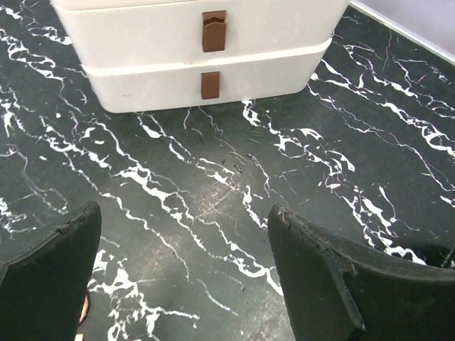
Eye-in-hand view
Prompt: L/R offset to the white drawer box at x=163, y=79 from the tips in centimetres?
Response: left: 2.5

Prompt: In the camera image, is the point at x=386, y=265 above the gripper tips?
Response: no

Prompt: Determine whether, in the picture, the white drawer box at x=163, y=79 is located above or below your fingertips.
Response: above

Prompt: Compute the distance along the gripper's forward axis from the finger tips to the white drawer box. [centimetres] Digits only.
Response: 20.4

